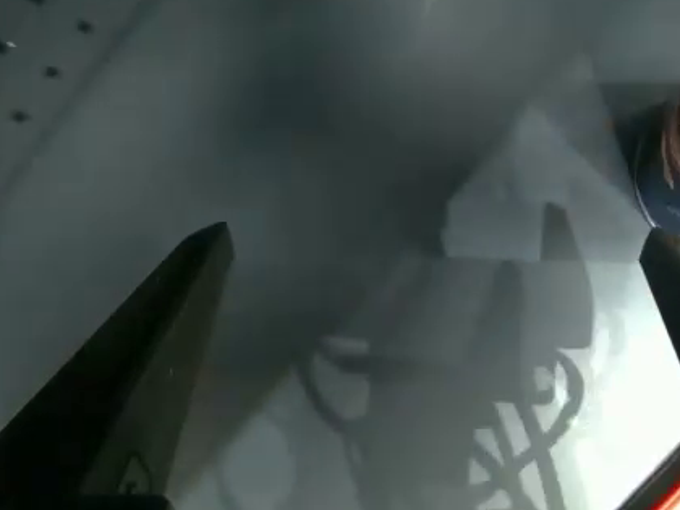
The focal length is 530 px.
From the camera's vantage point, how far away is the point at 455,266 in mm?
197

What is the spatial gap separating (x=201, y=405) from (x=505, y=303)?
128 millimetres

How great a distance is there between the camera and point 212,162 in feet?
0.756

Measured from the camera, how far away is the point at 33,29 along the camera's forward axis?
0.225 meters

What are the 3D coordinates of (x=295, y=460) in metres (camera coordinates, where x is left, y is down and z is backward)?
(0.017, 0.080, -0.208)

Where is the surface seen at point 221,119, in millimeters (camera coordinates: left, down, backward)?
(48, -56, -231)

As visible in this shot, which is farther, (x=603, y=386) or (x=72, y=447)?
(x=603, y=386)

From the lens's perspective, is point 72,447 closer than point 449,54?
Yes

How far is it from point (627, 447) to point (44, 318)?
9.56 inches

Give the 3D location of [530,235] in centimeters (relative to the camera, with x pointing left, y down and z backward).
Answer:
(-7.0, -0.7, -19.1)

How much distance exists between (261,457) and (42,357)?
11.0 cm

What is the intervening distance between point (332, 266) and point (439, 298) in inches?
1.72

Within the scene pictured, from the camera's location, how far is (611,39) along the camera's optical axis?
18.9cm

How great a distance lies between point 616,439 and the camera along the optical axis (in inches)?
6.95

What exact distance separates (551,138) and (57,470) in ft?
0.592

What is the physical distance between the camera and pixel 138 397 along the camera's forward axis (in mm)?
82

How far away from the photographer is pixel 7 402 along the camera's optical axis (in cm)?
24.9

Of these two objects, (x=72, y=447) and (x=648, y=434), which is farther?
(x=648, y=434)

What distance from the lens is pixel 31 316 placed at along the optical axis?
0.250 meters

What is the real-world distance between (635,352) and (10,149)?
27.0 cm

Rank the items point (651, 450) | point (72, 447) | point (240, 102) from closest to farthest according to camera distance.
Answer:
1. point (72, 447)
2. point (651, 450)
3. point (240, 102)

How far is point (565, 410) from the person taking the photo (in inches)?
7.16

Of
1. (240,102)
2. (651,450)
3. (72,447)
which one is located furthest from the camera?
(240,102)
